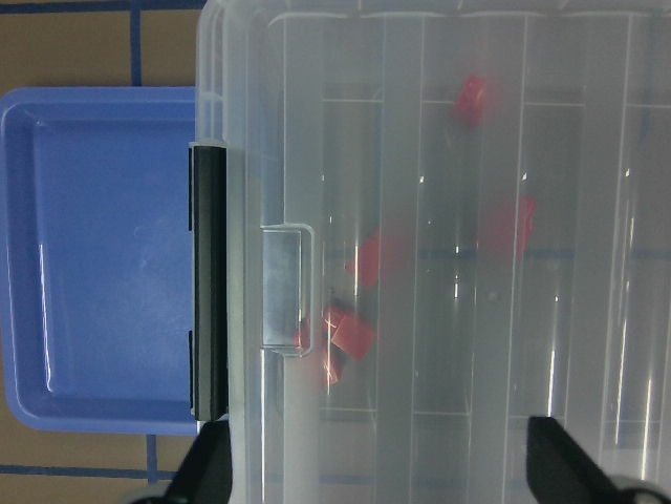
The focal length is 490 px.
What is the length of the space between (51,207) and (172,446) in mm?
272

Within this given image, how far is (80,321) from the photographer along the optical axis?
495 millimetres

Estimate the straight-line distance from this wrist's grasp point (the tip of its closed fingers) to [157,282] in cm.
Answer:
38.1

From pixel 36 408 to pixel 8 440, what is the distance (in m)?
0.066

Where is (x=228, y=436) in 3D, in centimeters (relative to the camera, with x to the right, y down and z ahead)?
(-3.2, 5.3, 14.2)

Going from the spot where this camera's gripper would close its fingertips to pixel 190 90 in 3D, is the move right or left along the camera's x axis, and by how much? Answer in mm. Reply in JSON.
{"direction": "left", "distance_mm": 147}

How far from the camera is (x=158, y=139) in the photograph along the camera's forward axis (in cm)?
47.3

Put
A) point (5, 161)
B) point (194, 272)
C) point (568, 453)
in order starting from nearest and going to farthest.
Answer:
1. point (568, 453)
2. point (194, 272)
3. point (5, 161)

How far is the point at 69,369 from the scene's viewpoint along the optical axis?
501 millimetres

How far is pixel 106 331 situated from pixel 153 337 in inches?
1.93

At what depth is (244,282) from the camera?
0.316 m

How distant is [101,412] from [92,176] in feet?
0.777

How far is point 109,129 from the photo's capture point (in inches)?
18.64

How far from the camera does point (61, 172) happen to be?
0.480 m

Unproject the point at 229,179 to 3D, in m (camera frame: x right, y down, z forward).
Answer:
(-0.068, -0.047, 0.304)

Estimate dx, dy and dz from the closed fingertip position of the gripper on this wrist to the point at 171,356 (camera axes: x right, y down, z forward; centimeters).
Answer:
(-18.2, 4.7, 33.5)

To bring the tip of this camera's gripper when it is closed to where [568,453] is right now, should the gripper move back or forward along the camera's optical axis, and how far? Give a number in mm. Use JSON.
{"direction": "back", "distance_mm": 39}

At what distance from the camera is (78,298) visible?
492 millimetres

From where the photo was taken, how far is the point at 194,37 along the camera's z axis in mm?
465

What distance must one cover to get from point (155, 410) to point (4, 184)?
0.855 feet

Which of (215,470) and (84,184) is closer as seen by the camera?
(215,470)

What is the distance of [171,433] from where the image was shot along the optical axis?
0.484 metres

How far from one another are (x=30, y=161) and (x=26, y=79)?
0.263 ft

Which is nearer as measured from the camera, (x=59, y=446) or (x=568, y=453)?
(x=568, y=453)

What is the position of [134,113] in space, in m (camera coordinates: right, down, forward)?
(-0.193, -0.133, 0.462)

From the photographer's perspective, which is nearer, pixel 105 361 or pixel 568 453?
pixel 568 453

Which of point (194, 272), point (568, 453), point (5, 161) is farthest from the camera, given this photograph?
point (5, 161)
